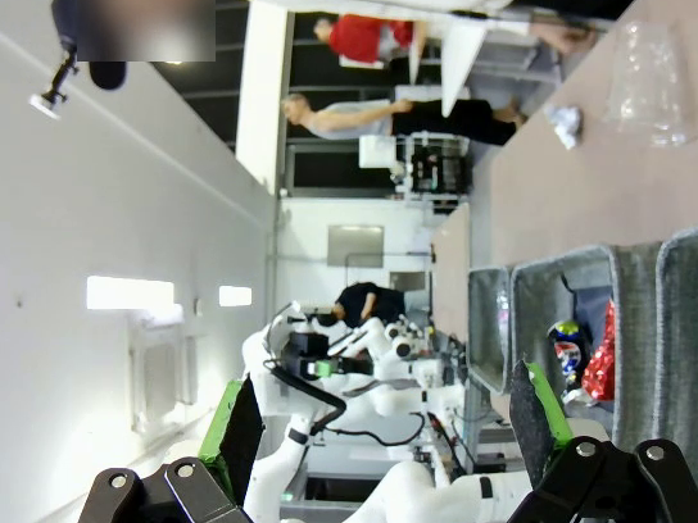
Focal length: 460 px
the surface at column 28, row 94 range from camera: 1.7 metres
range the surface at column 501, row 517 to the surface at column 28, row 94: 2.3 metres
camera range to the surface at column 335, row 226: 5.7 metres
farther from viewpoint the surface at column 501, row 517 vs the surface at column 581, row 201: the surface at column 501, row 517
